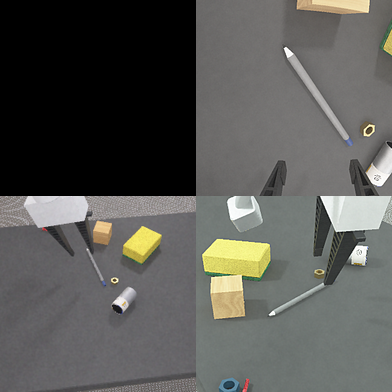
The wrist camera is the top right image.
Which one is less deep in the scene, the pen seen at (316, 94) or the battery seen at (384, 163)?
The nearer one is the pen.
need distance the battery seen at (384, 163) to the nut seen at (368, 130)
About 0.056 metres.
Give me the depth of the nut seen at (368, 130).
Roughly 0.207 metres from the viewpoint.
